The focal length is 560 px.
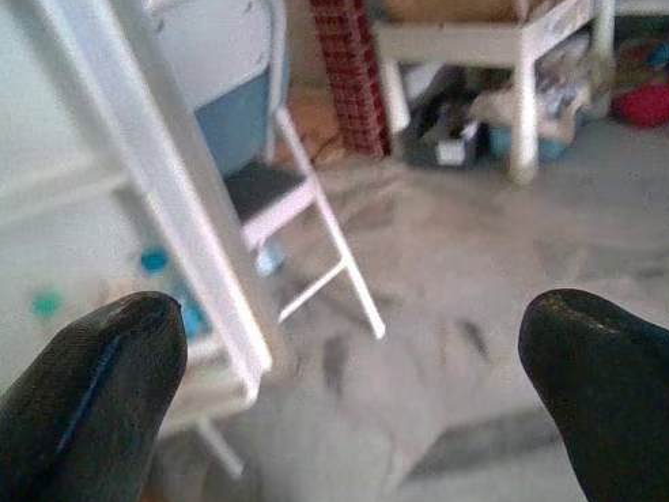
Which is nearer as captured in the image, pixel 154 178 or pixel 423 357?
pixel 154 178

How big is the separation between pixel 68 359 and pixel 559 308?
0.245ft

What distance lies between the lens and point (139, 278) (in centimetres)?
65.3

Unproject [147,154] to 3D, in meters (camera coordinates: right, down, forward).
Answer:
(-0.170, -0.087, 0.502)

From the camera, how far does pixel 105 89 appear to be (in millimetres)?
461

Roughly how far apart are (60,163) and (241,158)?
1.494 ft

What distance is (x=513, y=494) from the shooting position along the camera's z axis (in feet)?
2.752

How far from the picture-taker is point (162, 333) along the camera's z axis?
90mm

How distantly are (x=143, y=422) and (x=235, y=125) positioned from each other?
872 millimetres

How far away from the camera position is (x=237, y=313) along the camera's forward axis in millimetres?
646

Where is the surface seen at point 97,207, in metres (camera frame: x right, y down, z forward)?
(-0.255, -0.047, 0.589)

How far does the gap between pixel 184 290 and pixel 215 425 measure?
0.530 meters

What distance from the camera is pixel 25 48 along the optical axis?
0.489 m

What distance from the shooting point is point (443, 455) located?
90.6 centimetres

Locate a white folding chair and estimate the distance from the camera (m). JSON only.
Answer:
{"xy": [248, 114], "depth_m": 0.920}

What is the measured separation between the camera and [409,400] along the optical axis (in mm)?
1003

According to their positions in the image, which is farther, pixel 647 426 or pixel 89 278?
pixel 89 278

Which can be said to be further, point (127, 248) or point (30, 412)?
point (127, 248)
